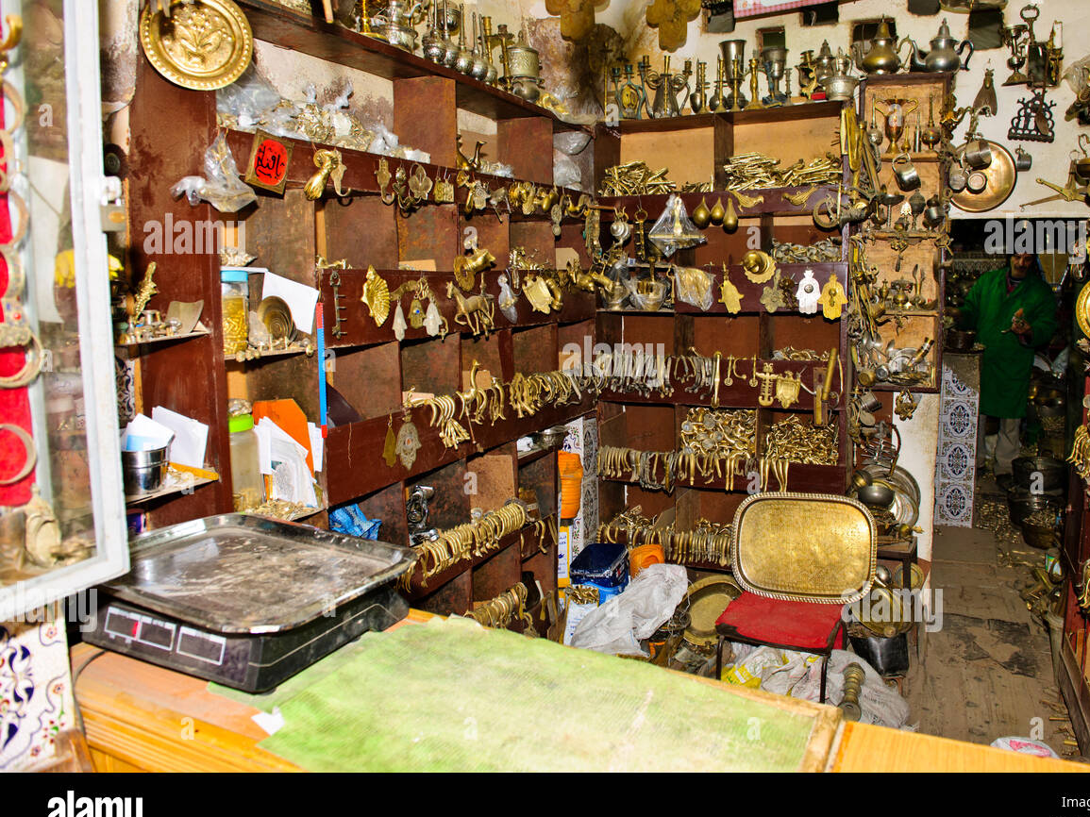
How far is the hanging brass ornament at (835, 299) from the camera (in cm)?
494.5
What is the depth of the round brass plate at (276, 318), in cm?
306.6
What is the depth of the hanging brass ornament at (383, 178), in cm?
342.4
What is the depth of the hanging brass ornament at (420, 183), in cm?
362.9
